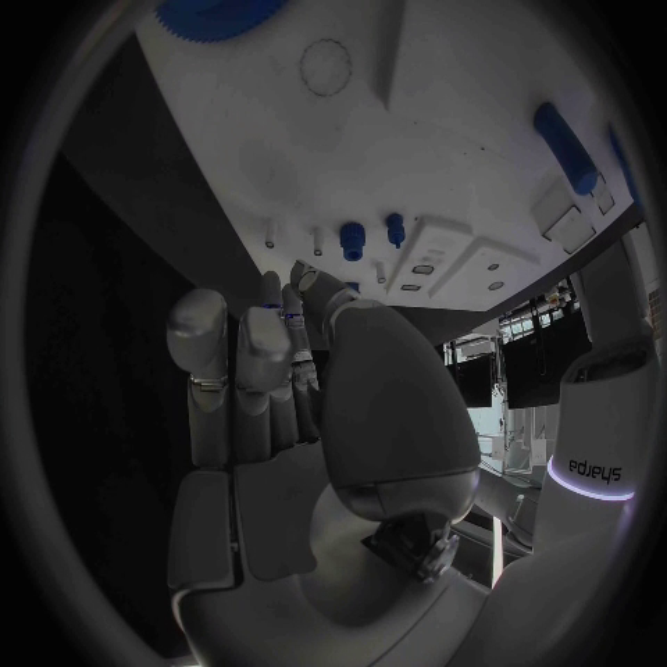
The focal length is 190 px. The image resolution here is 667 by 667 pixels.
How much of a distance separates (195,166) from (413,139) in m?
0.136

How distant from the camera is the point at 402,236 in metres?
0.130

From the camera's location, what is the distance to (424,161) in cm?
8.6

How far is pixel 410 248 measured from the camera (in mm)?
154

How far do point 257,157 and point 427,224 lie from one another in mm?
126

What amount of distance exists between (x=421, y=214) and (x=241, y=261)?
0.185 meters

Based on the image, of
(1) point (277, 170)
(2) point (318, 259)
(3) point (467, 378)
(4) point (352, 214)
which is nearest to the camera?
(1) point (277, 170)

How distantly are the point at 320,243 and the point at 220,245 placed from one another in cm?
10.6

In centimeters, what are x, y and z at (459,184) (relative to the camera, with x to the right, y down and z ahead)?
(8.8, -8.1, 9.3)

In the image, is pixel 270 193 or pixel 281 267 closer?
pixel 270 193

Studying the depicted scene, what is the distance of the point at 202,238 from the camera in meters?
0.149

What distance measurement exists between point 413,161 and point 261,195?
0.102 m

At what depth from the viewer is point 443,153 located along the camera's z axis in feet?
0.256

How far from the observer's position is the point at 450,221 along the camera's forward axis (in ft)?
0.406

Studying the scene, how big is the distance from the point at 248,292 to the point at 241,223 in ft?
0.458

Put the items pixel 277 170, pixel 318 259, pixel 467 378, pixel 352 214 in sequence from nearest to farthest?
pixel 277 170, pixel 352 214, pixel 318 259, pixel 467 378

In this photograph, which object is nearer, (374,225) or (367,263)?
(374,225)

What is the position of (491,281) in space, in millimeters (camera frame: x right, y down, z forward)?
(203, -52, 179)

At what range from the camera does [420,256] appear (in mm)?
159

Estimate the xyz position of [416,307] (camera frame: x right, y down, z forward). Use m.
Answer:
(0.148, -0.035, 0.297)

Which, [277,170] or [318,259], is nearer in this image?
[277,170]

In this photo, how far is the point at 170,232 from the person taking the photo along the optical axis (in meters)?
0.133

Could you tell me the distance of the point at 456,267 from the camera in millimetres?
171
